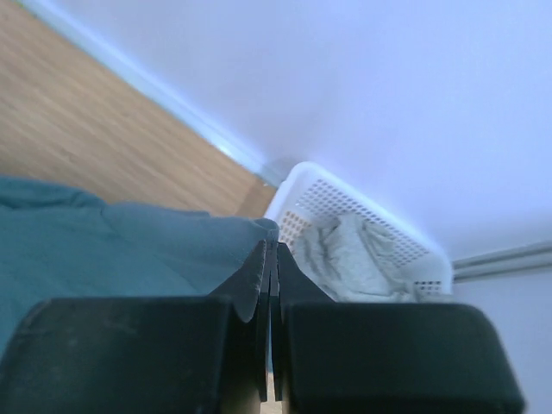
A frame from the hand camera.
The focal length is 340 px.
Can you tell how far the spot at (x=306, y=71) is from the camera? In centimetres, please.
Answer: Estimated at 44 centimetres.
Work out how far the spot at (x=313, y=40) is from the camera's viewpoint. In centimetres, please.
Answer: Estimated at 41 centimetres.
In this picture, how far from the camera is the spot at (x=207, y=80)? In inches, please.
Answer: Around 21 inches.
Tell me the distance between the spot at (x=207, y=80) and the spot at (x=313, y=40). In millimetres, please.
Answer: About 210 millimetres apart.
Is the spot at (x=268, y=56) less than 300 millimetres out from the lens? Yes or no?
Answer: No
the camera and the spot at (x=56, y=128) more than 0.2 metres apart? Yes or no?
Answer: Yes
